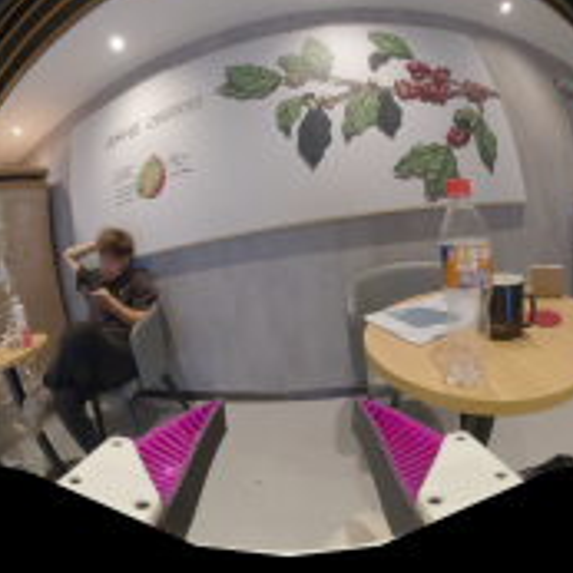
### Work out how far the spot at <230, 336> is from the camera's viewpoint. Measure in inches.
65.6 inches

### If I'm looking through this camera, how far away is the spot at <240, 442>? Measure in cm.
138.5 centimeters

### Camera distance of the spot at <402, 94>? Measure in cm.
119.1 centimeters

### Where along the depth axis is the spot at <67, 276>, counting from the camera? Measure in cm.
182.0 centimeters

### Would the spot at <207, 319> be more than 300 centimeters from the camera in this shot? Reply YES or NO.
NO

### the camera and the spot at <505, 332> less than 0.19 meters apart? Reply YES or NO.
NO

